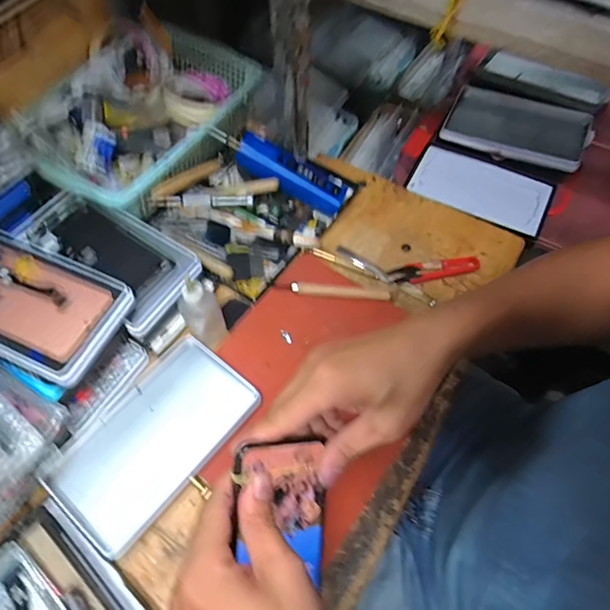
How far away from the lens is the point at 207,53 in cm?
58.4

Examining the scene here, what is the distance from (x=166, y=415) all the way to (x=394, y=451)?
220 millimetres

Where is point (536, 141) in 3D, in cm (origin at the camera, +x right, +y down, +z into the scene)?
(31.2, -22.0, 61.1)

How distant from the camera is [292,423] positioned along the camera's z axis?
0.963 ft

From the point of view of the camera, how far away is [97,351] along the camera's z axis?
40.3cm

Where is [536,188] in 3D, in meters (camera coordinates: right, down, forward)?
(0.290, -0.146, 0.567)

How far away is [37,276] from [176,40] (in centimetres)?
36.7

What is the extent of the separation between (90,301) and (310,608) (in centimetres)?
31.4

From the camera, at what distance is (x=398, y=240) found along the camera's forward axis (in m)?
0.530

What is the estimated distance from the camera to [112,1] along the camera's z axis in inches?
21.62

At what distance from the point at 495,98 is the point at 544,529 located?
1.795ft

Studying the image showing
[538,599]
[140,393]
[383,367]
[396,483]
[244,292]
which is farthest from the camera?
[244,292]

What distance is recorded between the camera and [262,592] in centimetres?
24.8

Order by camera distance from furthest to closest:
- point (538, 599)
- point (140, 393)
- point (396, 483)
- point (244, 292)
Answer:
point (244, 292) > point (140, 393) > point (396, 483) > point (538, 599)

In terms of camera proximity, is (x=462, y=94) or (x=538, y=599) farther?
(x=462, y=94)

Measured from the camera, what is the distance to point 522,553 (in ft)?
1.137

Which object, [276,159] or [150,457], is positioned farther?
[276,159]

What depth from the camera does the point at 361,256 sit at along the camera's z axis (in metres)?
0.524

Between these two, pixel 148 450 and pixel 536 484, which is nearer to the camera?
pixel 536 484

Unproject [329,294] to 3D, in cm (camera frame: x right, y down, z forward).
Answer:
(2.6, -1.1, 48.8)

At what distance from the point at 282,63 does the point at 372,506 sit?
1.478ft

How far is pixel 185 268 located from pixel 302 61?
24.9 cm

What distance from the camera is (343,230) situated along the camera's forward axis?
534mm
